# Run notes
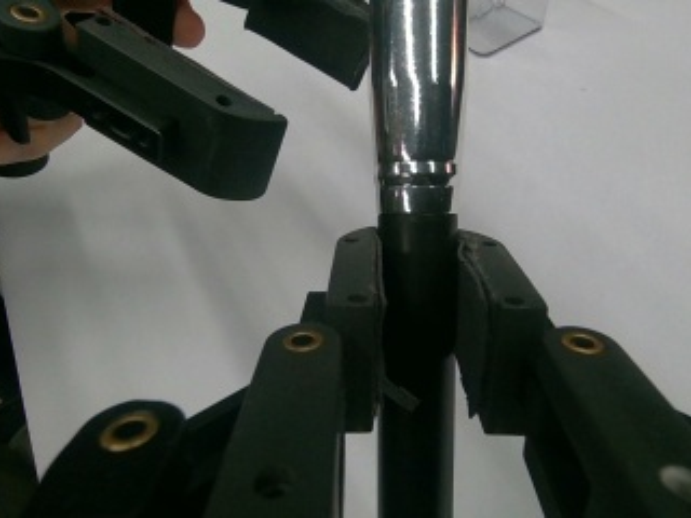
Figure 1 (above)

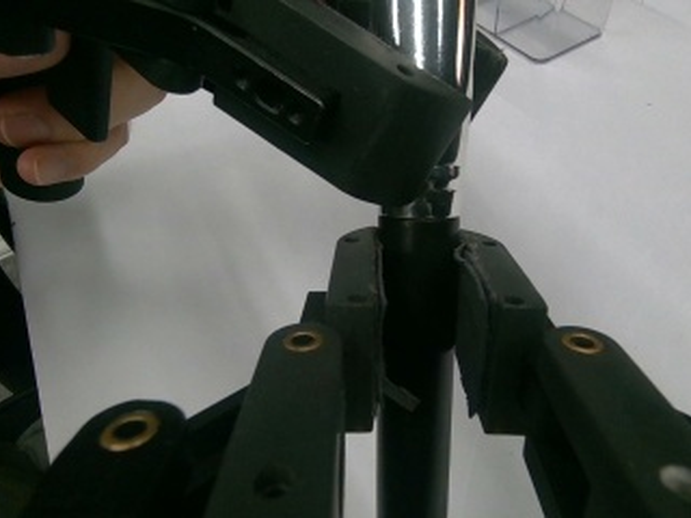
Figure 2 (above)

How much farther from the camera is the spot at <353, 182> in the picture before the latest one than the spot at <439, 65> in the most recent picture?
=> 17.2 cm
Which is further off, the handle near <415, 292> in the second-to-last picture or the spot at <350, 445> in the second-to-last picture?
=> the spot at <350, 445> in the second-to-last picture
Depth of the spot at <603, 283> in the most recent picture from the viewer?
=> about 19.2 cm
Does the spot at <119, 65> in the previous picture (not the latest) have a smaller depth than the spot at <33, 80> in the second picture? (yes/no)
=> yes
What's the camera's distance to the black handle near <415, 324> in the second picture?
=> about 8.7 cm
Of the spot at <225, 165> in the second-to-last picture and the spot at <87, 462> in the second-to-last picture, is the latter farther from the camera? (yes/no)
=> no
